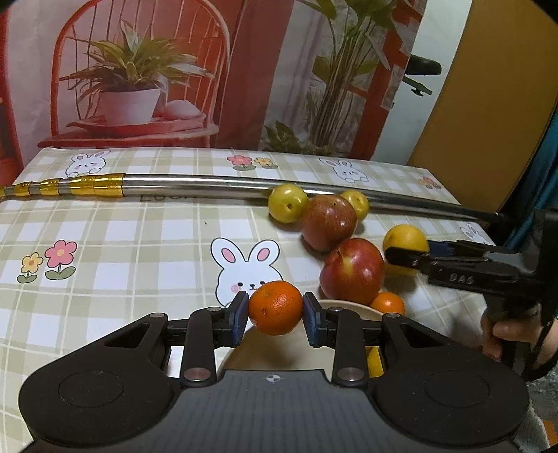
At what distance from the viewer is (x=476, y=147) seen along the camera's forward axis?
1.619 feet

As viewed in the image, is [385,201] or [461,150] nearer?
[385,201]

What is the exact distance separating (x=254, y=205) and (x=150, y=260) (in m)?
0.151

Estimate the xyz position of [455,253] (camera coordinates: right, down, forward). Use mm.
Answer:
(212, 20, 249)

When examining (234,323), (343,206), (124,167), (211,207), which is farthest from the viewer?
(124,167)

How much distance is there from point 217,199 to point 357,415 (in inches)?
12.15

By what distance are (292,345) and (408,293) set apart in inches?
6.68

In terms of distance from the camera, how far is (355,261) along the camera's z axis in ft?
0.735

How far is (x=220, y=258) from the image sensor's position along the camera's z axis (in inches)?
10.30

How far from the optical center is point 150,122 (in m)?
0.513

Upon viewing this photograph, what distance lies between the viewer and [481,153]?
48.9 cm

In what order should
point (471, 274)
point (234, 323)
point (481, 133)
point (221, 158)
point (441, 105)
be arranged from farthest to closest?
1. point (441, 105)
2. point (481, 133)
3. point (221, 158)
4. point (471, 274)
5. point (234, 323)

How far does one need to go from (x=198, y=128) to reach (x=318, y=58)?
1.125 ft

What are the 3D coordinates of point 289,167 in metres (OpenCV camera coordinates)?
(0.027, -0.118, 0.436)

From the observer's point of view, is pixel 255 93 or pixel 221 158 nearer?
pixel 221 158

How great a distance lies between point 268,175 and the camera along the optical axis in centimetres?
39.9

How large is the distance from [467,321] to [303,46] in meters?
0.632

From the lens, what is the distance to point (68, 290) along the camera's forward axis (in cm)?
18.7

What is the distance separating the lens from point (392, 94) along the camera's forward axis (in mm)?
645

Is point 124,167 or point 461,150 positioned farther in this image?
point 461,150

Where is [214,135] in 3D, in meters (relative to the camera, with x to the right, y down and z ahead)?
(-0.148, -0.251, 0.605)

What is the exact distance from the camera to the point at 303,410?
0.157ft

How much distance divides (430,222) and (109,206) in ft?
1.668
